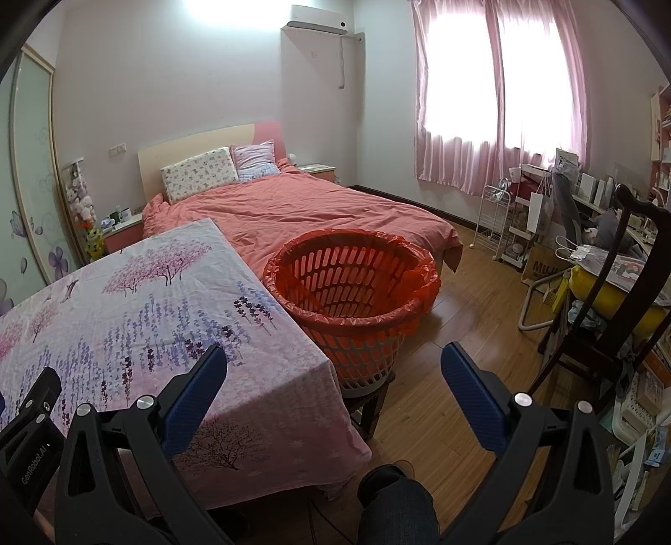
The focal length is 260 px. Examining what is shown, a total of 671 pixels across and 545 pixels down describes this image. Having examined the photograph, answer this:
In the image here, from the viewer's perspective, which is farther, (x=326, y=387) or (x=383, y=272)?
(x=383, y=272)

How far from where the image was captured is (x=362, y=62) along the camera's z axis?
2.451m

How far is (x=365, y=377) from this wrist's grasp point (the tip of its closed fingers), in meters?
0.328

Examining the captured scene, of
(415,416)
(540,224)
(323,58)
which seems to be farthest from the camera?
(323,58)

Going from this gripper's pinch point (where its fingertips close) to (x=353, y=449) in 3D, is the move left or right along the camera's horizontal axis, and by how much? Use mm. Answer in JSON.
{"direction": "right", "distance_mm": 27}

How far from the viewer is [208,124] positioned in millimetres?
1949

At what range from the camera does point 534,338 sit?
3.579ft

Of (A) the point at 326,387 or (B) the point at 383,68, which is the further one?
(B) the point at 383,68

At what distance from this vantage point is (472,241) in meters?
2.090

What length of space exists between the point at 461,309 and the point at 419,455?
2.943ft

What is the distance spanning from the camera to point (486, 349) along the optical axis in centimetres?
109.6

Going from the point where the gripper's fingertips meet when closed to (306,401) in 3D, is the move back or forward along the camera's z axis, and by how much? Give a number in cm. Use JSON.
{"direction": "forward", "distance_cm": 11.8}

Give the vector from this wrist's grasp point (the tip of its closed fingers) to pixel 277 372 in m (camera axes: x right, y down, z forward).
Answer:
(-0.058, 0.062, 0.109)

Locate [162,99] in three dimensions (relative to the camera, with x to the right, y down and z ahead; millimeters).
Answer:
(-1569, -1575, 1539)

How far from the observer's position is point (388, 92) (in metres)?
2.418

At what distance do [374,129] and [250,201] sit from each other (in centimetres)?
201.3

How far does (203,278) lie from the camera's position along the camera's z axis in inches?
15.13

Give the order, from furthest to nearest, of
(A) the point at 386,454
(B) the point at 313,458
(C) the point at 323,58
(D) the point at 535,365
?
(C) the point at 323,58 → (D) the point at 535,365 → (A) the point at 386,454 → (B) the point at 313,458

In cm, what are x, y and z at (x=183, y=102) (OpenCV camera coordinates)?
(-140.5, -157.7, 168.6)

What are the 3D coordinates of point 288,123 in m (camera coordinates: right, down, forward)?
(-0.508, -1.628, 2.451)

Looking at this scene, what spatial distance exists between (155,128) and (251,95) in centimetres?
100.9

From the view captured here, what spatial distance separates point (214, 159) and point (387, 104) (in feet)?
6.567

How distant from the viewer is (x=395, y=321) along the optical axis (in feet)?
1.051

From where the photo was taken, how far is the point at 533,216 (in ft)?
4.445

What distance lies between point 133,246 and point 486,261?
214.3 centimetres

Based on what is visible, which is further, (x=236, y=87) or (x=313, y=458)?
(x=236, y=87)

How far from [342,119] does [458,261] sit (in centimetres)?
243.9
